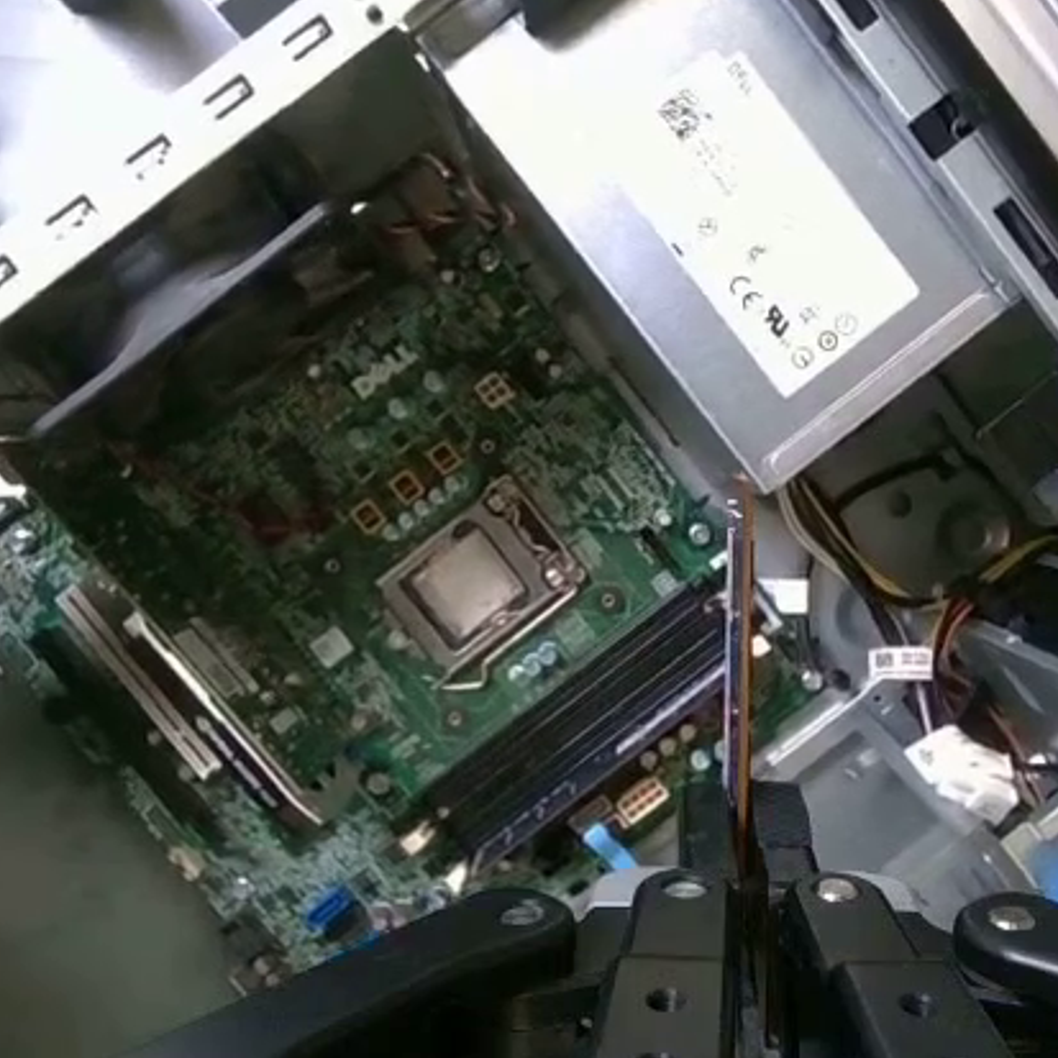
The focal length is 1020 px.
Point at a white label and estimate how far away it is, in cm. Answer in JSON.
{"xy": [772, 219], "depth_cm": 24.6}
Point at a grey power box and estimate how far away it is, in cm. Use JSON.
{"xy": [682, 37], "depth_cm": 24.3}
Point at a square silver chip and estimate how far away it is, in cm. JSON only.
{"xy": [470, 582], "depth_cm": 38.4}
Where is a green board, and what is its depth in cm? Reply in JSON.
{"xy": [324, 503], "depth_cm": 38.5}
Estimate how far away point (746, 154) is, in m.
0.24
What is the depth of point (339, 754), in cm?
36.4
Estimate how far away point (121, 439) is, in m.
0.28
